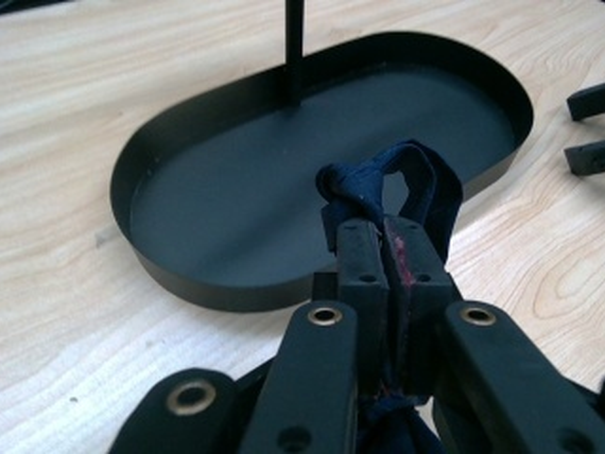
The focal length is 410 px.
Input: Report the point-to-point distance between point column 450, row 292 and point column 138, row 44. Measure in centimetres. Round it. Tell me briefly.
Output: Around 37 cm.
Input: Measure point column 16, row 123 to point column 396, row 133, straight line. Measure in centimetres. Round it. Tell me briefly.
Output: Estimated: 27 cm.
Input: How far off is point column 518, row 167 from point column 594, row 209? Measure in centimetres. Round it. Tell me briefly.
Output: The distance is about 6 cm.
Input: Find which of point column 16, row 123 and point column 138, row 44 lies farther from the camera. Tell me briefly.
Output: That would be point column 138, row 44.
Input: How far into the scene is point column 594, row 209, counting from the camera? Measure in centimetres. Round it. Tell me briefly.
Output: Roughly 27 cm from the viewpoint.
Input: Which of point column 450, row 292 and point column 396, row 133 is at the greater distance from the camera? Tell me briefly.
Output: My answer is point column 396, row 133.
Input: Which of point column 518, row 167 and point column 505, row 40 is the camera farther from? Tell me briefly.
Output: Point column 505, row 40, by depth.
